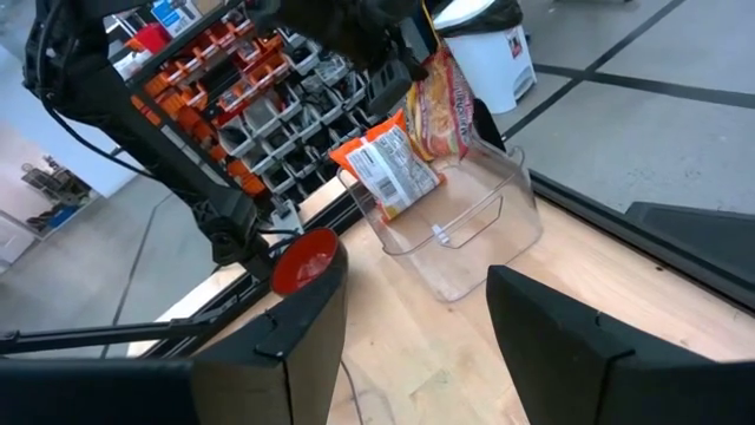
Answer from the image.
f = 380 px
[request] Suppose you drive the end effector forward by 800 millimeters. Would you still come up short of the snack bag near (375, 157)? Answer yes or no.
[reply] no
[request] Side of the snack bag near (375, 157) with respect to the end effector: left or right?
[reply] left
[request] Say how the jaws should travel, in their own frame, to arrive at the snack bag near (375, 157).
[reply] 16 millimeters to the left, 54 millimeters down and 419 millimeters forward
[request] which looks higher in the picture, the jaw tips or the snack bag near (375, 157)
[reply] the snack bag near (375, 157)
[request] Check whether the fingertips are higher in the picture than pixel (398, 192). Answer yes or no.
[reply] no
